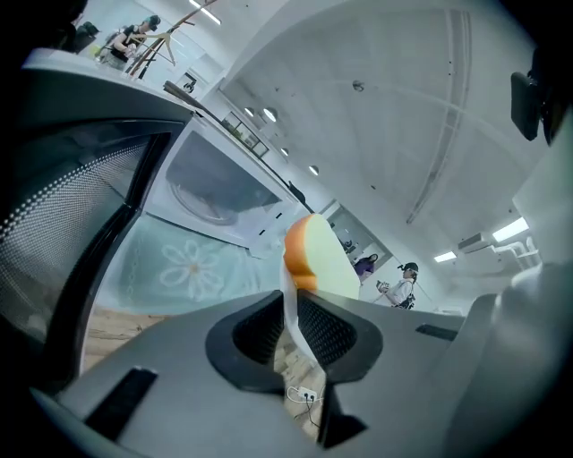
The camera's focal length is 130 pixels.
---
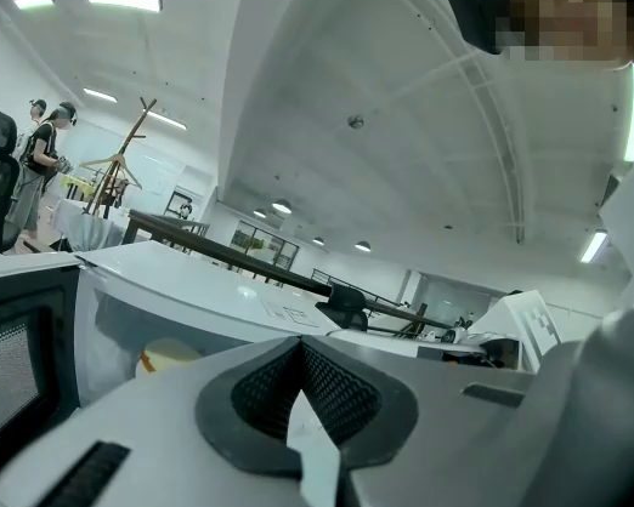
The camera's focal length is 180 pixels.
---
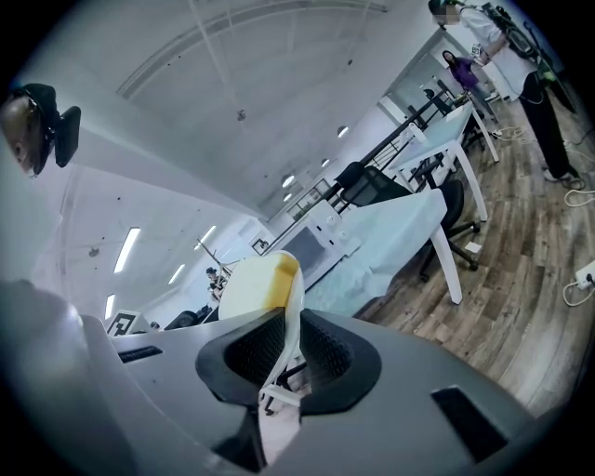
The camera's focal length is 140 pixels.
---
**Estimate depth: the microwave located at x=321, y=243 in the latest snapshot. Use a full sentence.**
Relative to the camera, the microwave located at x=321, y=243 in the latest snapshot sits at a depth of 0.584 m.

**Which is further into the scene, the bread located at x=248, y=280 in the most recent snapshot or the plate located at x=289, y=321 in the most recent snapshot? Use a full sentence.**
Between the bread located at x=248, y=280 in the most recent snapshot and the plate located at x=289, y=321 in the most recent snapshot, the object deeper in the scene is the bread.

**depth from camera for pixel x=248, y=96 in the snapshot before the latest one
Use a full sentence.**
The scene depth at pixel x=248, y=96 in the snapshot before the latest one is 1.185 m.

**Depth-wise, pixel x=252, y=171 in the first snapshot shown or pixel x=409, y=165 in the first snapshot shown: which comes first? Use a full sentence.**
Of pixel x=409, y=165 in the first snapshot shown and pixel x=252, y=171 in the first snapshot shown, the one nearer the lens is pixel x=252, y=171 in the first snapshot shown.

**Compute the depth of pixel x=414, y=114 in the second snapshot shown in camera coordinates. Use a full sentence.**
The estimated depth of pixel x=414, y=114 in the second snapshot shown from the camera is 2.064 m.

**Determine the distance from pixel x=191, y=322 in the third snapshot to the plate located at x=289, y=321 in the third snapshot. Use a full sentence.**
From pixel x=191, y=322 in the third snapshot to the plate located at x=289, y=321 in the third snapshot it is 1.414 m.

